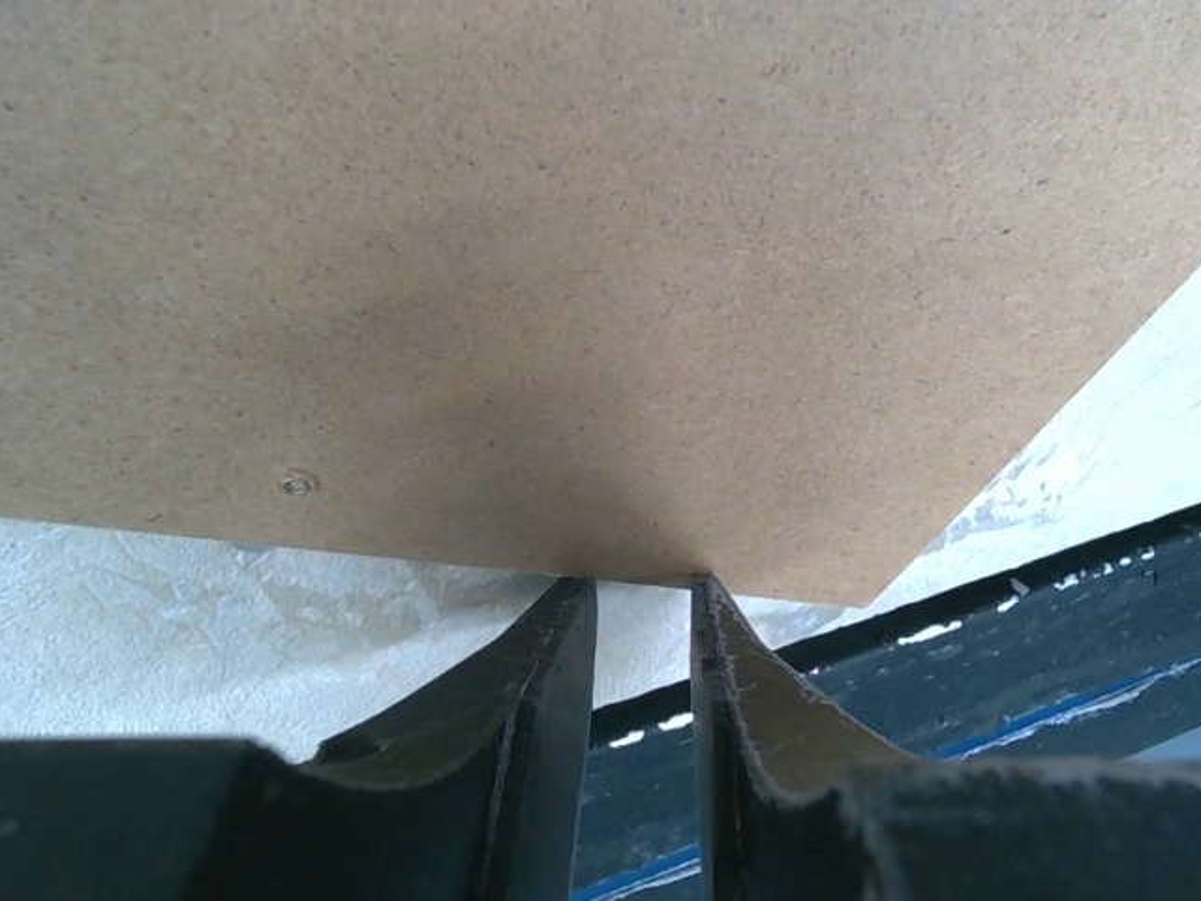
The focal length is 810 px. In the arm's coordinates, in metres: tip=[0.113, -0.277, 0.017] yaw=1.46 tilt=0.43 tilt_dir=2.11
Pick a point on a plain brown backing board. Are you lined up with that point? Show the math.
Plain brown backing board: pixel (648, 280)
Going straight down, the gripper lands at: (636, 578)
Error right in the picture: about -0.001 m
Error up in the picture: about 0.063 m
Picture right, in the arm's axes = (cos(yaw), sin(yaw)) = (cos(1.46), sin(1.46)) = (0.111, 0.994)
Picture up, in the arm's axes = (-sin(yaw), cos(yaw)) = (-0.994, 0.111)
Move = error right * picture right + error up * picture up = -0.001 * (0.111, 0.994) + 0.063 * (-0.994, 0.111) = (-0.063, 0.006) m
New position = tip + move = (0.113, -0.277) + (-0.063, 0.006) = (0.050, -0.271) m
Length of the move = sqrt((-0.063)^2 + 0.006^2) = 0.063 m
Lined up (within 0.02 m)? 0.063 >= 0.02, so no
